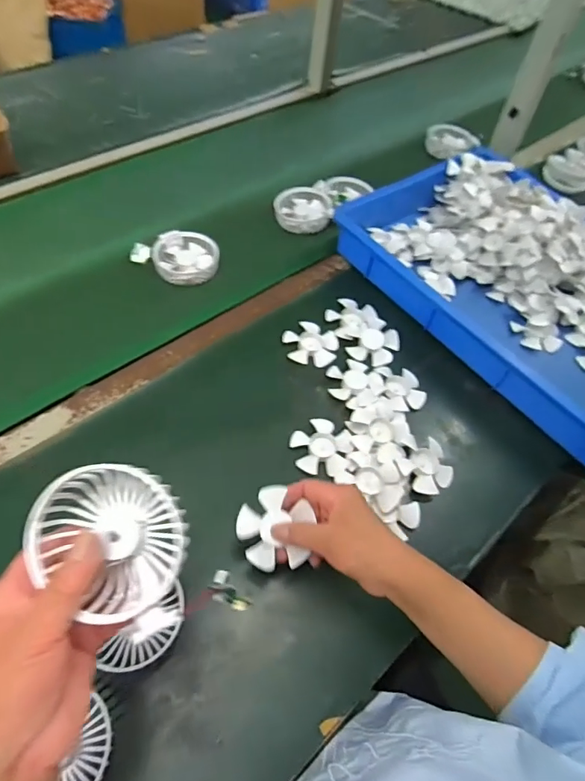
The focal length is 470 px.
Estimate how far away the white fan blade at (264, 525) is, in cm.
44.6
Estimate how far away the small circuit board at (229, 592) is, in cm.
31.3
